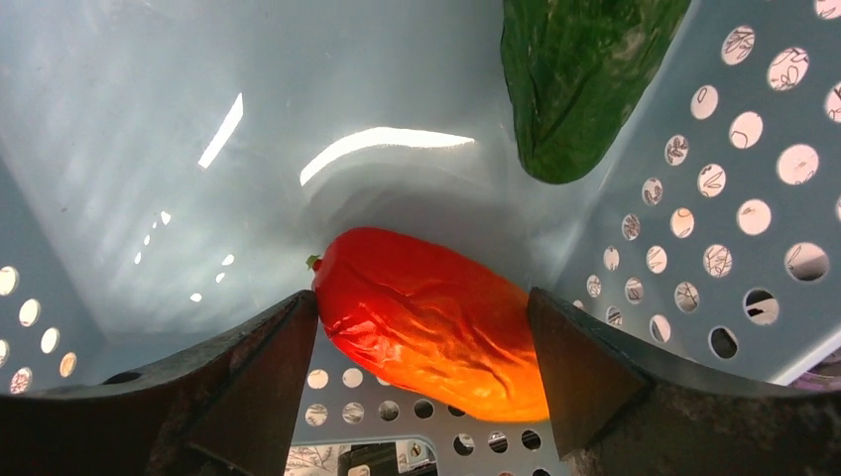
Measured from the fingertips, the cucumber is 4 inches away.
